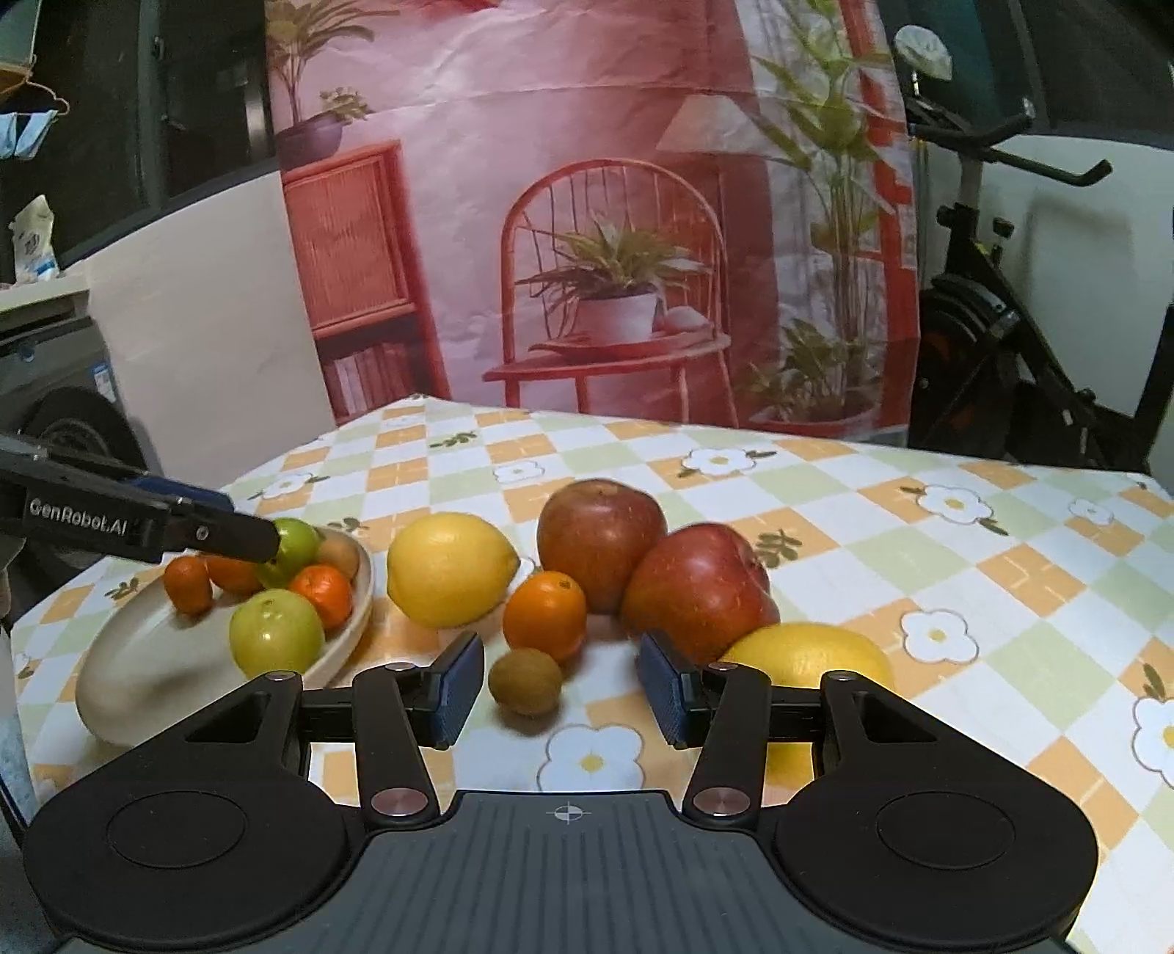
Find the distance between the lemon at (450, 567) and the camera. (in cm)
Its depth is about 24.2 centimeters.
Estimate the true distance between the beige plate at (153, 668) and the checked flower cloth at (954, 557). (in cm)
It comes to 46.3 centimeters.
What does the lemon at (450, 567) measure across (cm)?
Close to 6.3 centimeters.
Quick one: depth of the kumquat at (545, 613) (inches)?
Around 8.6 inches.
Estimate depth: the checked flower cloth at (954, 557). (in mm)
249 millimeters from the camera.
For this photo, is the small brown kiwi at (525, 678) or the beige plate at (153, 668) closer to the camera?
The small brown kiwi, by the look of it.
